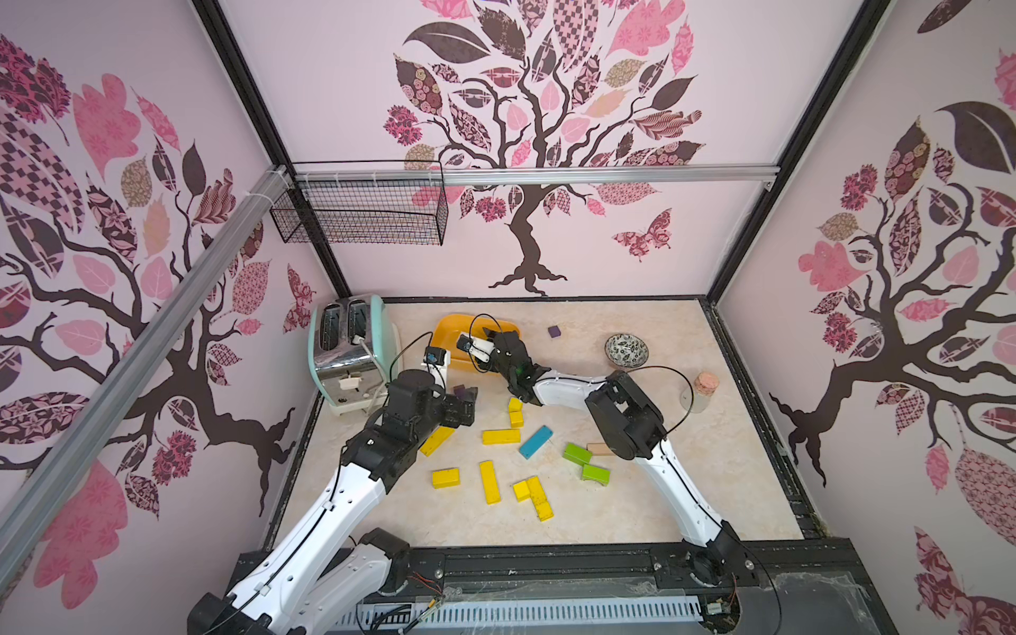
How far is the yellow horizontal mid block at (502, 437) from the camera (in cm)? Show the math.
Edge pixels: (482, 437), (522, 437)
Actual size ≈ 9.6 cm
Size in pixels = 522 − 482 = 40 px
Focal length ≈ 380 px
Distance = focal length × actual size / size in pixels = 380 × 9.6 / 40 = 91.2 cm
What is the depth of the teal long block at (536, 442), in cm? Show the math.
Edge pixels: (522, 456), (549, 428)
Actual size ≈ 9.3 cm
Size in pixels = √((549 − 522)² + (456 − 428)²) = 39 px
Distance = focal length × actual size / size in pixels = 380 × 9.3 / 39 = 90.6 cm
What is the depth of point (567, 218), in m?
1.074
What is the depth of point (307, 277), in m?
1.001
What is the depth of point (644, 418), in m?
0.643
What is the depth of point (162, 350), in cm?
57.6
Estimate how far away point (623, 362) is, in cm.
107.2
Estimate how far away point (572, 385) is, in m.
0.717
